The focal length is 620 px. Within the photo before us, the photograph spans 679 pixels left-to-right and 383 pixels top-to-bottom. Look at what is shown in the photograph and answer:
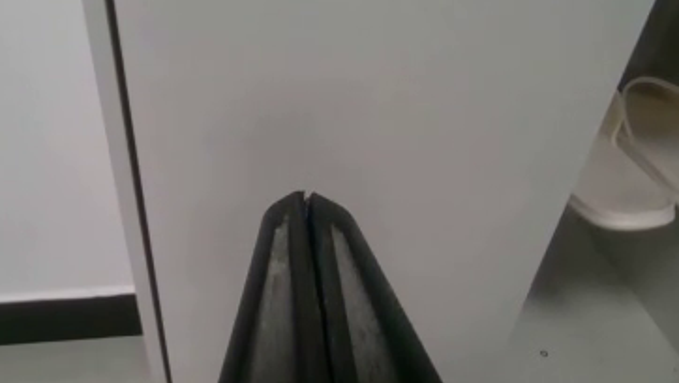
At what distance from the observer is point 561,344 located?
0.629 m

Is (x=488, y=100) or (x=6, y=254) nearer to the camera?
(x=488, y=100)

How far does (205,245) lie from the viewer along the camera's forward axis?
0.320 meters

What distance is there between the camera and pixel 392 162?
31.9 cm

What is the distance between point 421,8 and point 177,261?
0.172 m

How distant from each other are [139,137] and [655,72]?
0.556 metres

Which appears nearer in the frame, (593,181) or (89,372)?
(593,181)

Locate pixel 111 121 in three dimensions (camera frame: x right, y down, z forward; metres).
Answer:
(-0.099, -0.031, 0.260)

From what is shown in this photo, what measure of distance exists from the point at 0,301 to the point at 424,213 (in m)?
0.553

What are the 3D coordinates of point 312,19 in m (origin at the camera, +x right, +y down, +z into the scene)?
(-0.012, -0.070, 0.262)

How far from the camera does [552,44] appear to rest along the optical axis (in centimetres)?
30.1

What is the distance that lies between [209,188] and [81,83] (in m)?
0.307

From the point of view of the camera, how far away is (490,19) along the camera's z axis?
11.21 inches

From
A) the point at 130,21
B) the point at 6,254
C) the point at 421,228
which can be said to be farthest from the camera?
the point at 6,254

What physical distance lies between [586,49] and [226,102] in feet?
0.550

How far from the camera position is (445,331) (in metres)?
0.419

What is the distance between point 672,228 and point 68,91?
1.903 feet

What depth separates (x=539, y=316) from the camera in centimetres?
65.1

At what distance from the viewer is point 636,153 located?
501mm

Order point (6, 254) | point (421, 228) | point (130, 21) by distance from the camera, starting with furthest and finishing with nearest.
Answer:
1. point (6, 254)
2. point (421, 228)
3. point (130, 21)

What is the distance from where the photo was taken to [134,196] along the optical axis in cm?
28.7

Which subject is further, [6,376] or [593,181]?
[6,376]

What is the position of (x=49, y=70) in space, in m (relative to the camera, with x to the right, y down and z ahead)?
(-0.256, -0.107, 0.526)
